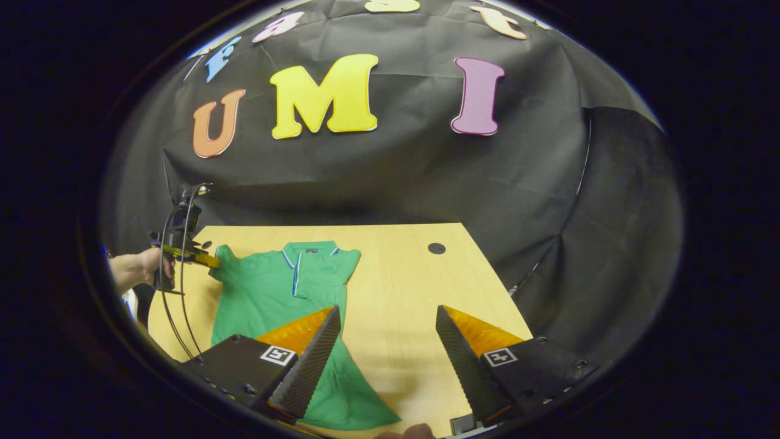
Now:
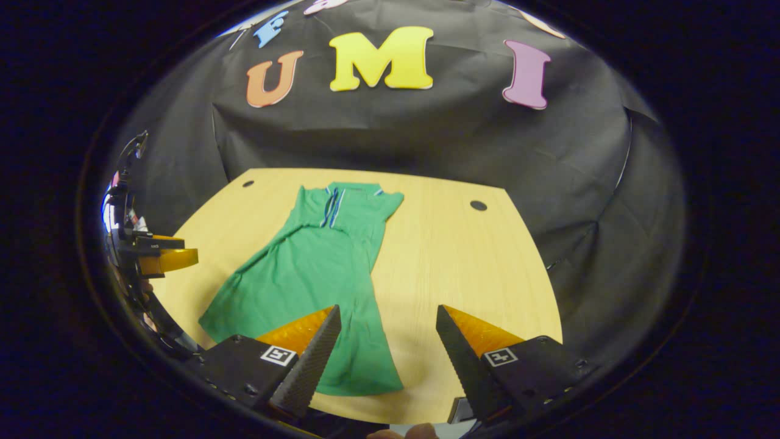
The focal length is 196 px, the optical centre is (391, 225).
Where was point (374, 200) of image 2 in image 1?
[331, 261]
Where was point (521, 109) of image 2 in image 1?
[472, 137]
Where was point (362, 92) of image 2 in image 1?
[305, 139]
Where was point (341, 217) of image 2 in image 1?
[302, 285]
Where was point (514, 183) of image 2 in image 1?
[470, 216]
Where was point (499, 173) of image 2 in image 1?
[455, 208]
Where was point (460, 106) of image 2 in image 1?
[407, 146]
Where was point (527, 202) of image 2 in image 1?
[487, 231]
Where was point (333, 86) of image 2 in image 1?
[275, 134]
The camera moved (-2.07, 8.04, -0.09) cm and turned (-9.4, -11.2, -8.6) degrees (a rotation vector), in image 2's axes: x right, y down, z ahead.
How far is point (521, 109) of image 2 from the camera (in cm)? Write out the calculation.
In image 1: (472, 137)
Lens distortion: too large to triangulate
Depth by eye ≈ 39.1 cm
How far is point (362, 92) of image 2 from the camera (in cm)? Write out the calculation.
In image 1: (305, 139)
Lens distortion: too large to triangulate
Depth by eye ≈ 49.3 cm
